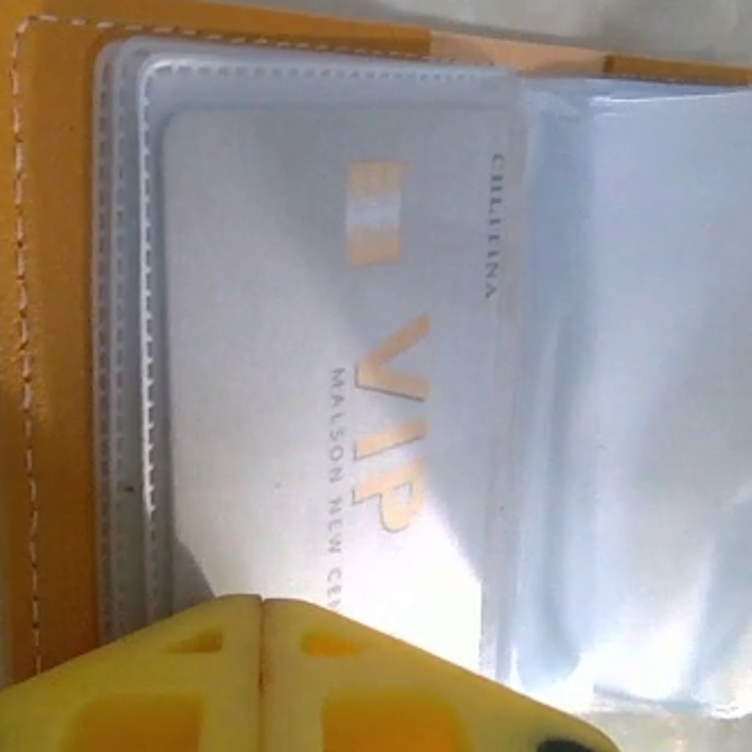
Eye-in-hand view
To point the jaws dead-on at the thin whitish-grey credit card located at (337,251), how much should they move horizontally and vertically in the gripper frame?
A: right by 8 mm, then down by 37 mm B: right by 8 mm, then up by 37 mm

B

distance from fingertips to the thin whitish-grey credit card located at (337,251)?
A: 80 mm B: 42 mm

B

